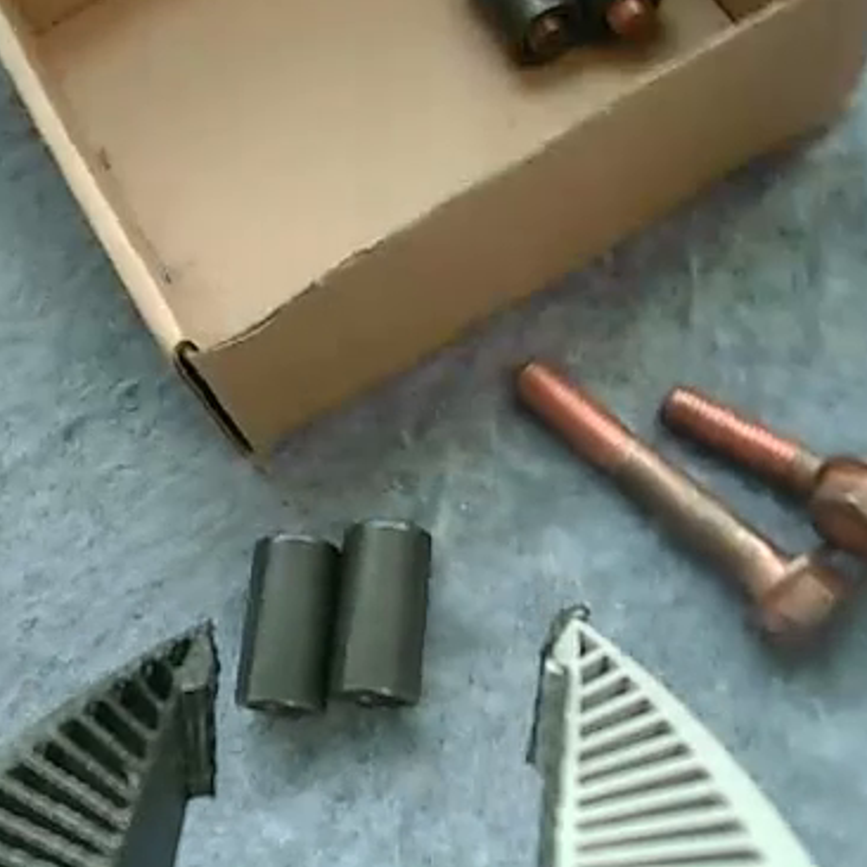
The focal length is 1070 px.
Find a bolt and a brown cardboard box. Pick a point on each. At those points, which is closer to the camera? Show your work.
Bolt: pixel (792, 591), depth ≈ 18.7 cm
Brown cardboard box: pixel (318, 176), depth ≈ 25.8 cm
Comparison: 18.7 < 25.8
Closer: bolt
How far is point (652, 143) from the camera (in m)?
0.20
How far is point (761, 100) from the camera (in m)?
0.21
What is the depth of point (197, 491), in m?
0.24
